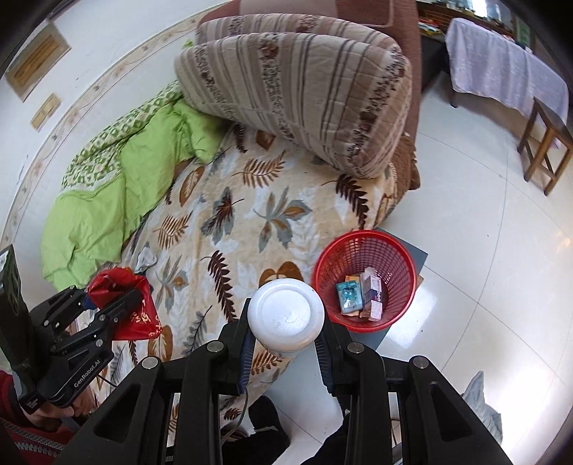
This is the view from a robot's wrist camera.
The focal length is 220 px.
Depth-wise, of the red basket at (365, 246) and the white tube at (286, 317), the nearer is the white tube.
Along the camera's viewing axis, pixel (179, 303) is 52.3 centimeters out.
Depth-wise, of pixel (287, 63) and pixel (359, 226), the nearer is pixel (287, 63).
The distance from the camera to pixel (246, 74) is 42.1 centimeters.
